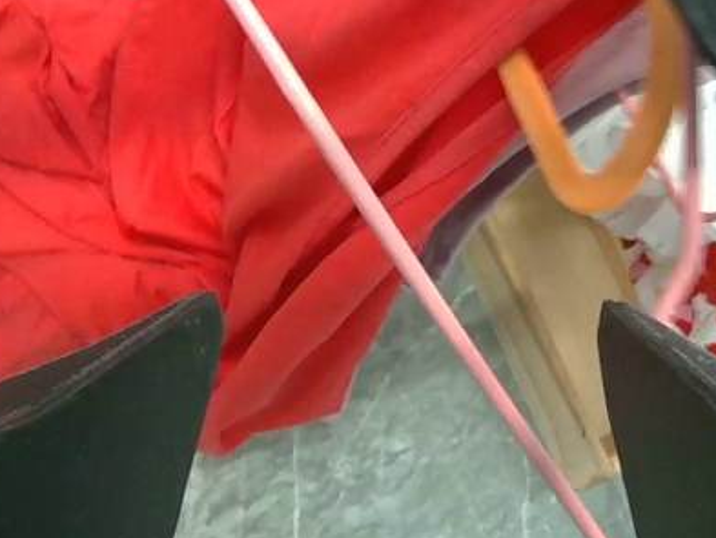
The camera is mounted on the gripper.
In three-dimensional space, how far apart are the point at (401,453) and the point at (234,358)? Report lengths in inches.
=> 8.3
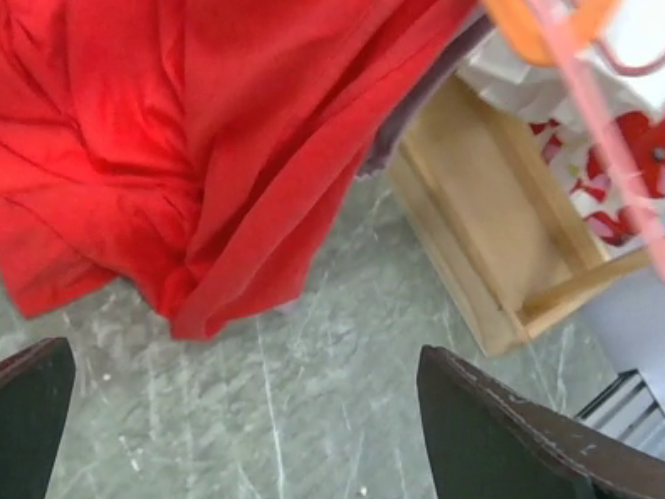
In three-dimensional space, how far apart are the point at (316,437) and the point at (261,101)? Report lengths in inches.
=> 12.6
